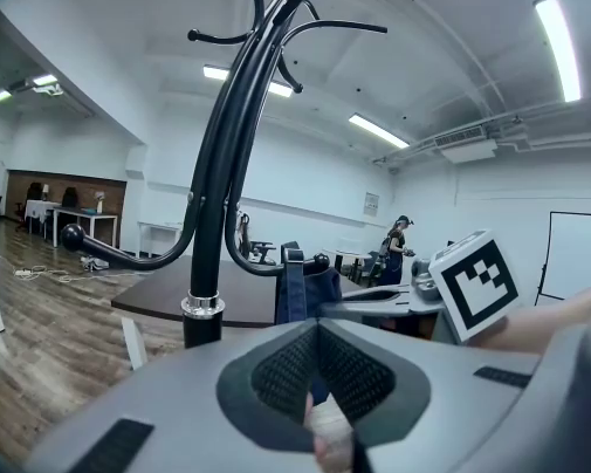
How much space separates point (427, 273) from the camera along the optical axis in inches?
5.87

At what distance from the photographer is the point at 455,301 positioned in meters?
0.10

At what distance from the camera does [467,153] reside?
2024 millimetres

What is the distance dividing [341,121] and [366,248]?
2988 millimetres

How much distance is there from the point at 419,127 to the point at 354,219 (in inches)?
95.21

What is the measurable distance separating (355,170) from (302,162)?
129.2cm

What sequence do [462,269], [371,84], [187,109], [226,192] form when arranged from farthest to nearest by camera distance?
1. [187,109]
2. [371,84]
3. [226,192]
4. [462,269]

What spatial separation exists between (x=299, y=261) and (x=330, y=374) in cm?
11.7

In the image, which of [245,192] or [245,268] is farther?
[245,192]

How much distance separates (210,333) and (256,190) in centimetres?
342.9

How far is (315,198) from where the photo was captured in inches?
144.53

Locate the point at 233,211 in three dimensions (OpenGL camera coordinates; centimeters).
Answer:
(-6.9, 2.7, -19.0)

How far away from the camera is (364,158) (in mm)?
3851

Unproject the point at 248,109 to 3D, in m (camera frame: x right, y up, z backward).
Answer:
(-0.057, 0.145, -0.175)

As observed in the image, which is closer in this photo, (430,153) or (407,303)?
(407,303)

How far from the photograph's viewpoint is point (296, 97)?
8.705 feet

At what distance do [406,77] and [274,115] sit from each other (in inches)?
95.89

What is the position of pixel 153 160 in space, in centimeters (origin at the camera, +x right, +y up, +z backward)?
(-276.7, 141.8, -279.8)

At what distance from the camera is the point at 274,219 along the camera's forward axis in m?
3.56

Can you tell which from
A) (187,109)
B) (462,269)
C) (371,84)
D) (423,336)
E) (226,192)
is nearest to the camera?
(462,269)

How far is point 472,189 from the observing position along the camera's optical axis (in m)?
2.28

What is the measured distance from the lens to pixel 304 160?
352.5 centimetres
